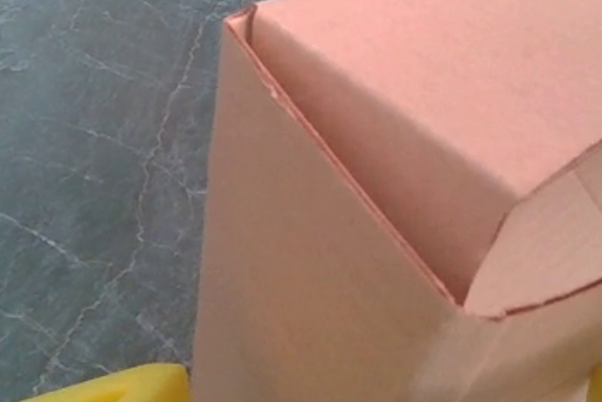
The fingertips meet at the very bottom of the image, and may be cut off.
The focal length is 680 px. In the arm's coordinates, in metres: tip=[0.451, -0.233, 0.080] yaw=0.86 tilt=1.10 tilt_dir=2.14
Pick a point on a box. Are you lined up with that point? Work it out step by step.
Box: at (352, 299)
Spot straight below the gripper: (386, 396)
Gap right in the picture ≈ -0.018 m
Gap up in the picture ≈ 0.003 m
Picture right, in the arm's axes = (cos(yaw), sin(yaw)) = (cos(0.86), sin(0.86)) = (0.652, 0.758)
Picture up, in the arm's axes = (-sin(yaw), cos(yaw)) = (-0.758, 0.652)
Move = gap right · picture right + gap up · picture up = -0.018 · (0.652, 0.758) + 0.003 · (-0.758, 0.652) = (-0.014, -0.012) m
Target = tip + move = (0.451, -0.233) + (-0.014, -0.012) = (0.437, -0.245) m
Distance to move = √((-0.014)² + (-0.012)²) = 0.018 m
Lined up (within 0.02 m)? 0.018 < 0.02, so yes
